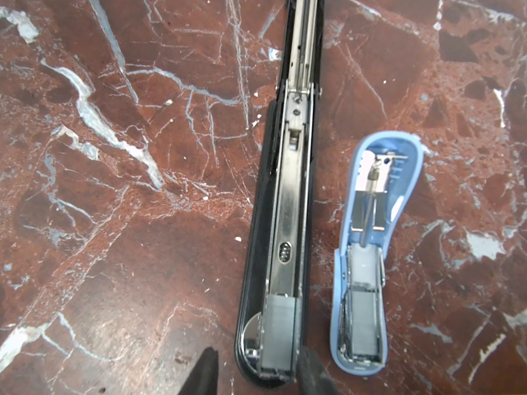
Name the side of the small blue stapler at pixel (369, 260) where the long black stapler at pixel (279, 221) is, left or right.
left

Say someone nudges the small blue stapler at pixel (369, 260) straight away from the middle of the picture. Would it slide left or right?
right

